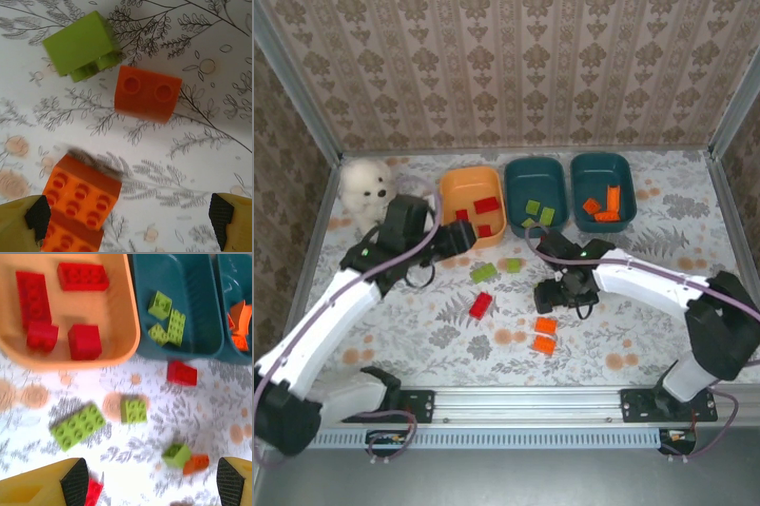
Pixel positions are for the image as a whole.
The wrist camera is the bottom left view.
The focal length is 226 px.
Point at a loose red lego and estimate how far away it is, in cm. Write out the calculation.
Location: (182, 372)
Edge pixels: (167, 372), (197, 374)
Size in the image = sqrt((197 - 167)^2 + (374 - 372)^2) = 30 px
Actual size ≈ 5.3 cm
Depth = focal length * actual size / size in the image = 226 * 5.3 / 30 = 39.9 cm
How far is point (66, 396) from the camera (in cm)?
28.9
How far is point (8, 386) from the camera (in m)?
0.26
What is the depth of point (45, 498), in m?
0.06
